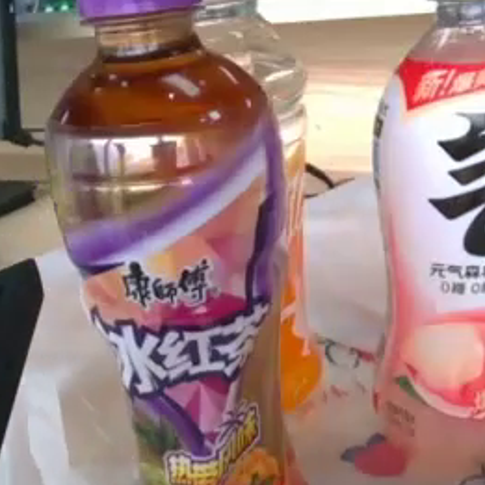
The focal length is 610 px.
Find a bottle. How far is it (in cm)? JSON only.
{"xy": [164, 142], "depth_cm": 13.8}
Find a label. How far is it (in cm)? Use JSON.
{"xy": [184, 301], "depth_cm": 15.5}
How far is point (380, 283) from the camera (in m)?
0.357
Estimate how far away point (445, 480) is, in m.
0.267
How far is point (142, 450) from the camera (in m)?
0.202
